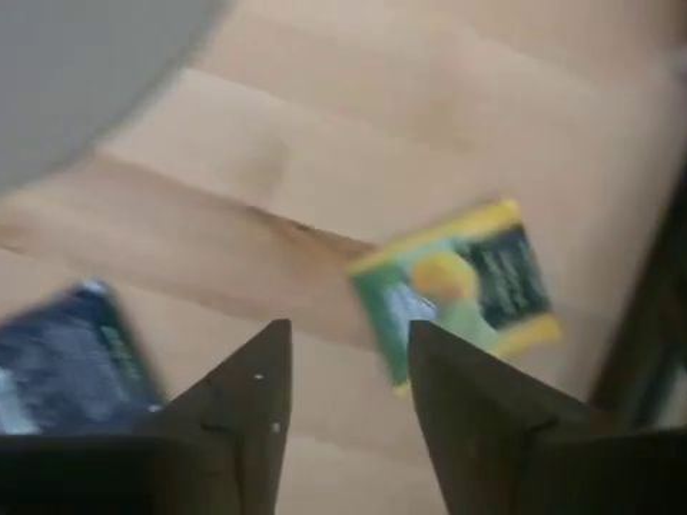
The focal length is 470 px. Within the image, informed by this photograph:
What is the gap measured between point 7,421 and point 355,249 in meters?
0.164

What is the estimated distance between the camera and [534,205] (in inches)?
8.09

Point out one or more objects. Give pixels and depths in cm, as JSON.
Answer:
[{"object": "dark navy sachet", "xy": [50, 359], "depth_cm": 18.4}, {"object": "green-yellow sachet", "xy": [465, 292], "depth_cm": 20.6}]

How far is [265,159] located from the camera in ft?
0.619

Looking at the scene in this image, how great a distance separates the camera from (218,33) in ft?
0.588

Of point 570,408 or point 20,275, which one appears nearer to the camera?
point 570,408

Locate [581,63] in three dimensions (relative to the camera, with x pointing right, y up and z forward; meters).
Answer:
(0.099, 0.081, 0.199)

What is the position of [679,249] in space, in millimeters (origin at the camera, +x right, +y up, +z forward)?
(138, 3, 200)

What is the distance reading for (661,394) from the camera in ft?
0.667

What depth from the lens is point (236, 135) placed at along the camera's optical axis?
0.609 feet

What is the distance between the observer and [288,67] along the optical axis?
0.606 feet

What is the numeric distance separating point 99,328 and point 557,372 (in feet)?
0.668

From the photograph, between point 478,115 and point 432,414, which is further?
point 478,115

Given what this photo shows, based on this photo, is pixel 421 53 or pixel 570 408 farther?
pixel 421 53

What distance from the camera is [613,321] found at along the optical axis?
0.218m

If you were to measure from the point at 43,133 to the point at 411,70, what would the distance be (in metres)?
0.150

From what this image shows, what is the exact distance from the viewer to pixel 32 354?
183 millimetres

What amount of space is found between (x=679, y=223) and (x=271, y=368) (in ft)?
0.650
